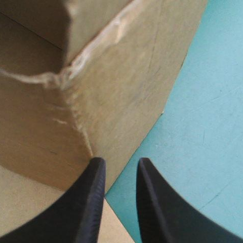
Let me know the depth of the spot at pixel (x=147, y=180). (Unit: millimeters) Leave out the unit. 96
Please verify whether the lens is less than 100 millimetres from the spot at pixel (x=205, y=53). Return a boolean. false
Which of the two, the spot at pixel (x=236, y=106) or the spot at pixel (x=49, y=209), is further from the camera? spot at pixel (x=236, y=106)
